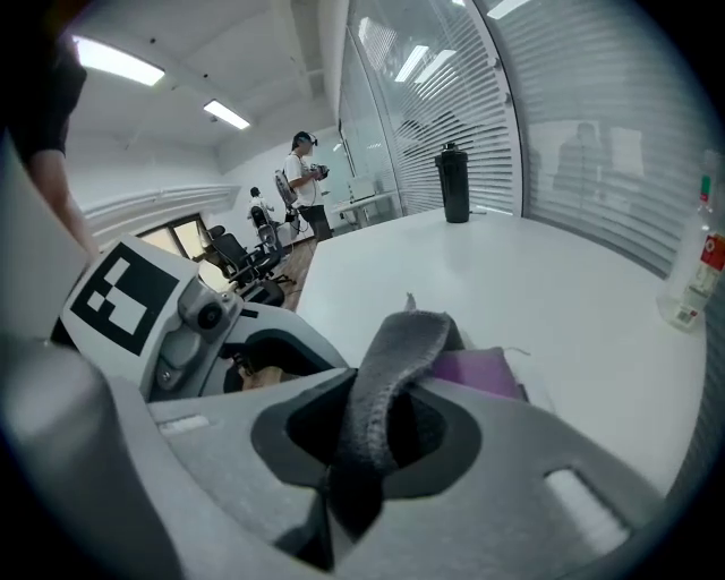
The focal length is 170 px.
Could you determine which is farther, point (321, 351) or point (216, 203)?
point (216, 203)

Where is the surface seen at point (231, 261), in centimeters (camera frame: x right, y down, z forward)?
(-162.8, -31.6, 178.4)

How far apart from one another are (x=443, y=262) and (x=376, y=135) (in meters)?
1.62

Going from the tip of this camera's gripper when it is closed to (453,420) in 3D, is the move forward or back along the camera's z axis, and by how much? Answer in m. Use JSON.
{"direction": "back", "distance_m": 0.054}

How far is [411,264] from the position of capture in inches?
12.10

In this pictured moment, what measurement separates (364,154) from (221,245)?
2.17 metres

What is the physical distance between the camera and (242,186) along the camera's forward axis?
10.084ft

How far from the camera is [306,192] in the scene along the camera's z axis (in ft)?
5.71

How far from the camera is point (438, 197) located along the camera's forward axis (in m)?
0.80

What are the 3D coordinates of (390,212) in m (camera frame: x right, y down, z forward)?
(0.290, -0.831, 1.808)

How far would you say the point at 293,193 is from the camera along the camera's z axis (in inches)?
70.77

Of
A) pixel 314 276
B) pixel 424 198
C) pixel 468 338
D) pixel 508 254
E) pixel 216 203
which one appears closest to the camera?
pixel 468 338

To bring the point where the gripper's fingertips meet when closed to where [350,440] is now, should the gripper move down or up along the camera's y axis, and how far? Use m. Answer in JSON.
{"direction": "down", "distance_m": 0.025}

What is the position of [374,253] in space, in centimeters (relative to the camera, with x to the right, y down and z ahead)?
(2.4, -8.0, 39.8)

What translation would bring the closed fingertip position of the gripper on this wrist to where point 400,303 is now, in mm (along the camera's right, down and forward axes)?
(56, -31, 123)

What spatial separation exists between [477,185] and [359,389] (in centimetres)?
70.4

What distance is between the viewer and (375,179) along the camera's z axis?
1.85 meters

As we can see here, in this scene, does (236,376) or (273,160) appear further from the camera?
(273,160)

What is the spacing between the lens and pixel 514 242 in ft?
0.88

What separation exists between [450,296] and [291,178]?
203.8 cm

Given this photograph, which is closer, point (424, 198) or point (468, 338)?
point (468, 338)

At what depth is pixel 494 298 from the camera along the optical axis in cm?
18.4

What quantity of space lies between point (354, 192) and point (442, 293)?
200.6cm

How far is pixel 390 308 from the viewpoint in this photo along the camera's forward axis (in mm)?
225

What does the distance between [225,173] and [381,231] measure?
15.178 ft

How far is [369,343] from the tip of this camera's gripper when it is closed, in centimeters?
8.1

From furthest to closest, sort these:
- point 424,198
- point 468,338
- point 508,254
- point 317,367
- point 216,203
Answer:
point 216,203 → point 424,198 → point 508,254 → point 468,338 → point 317,367
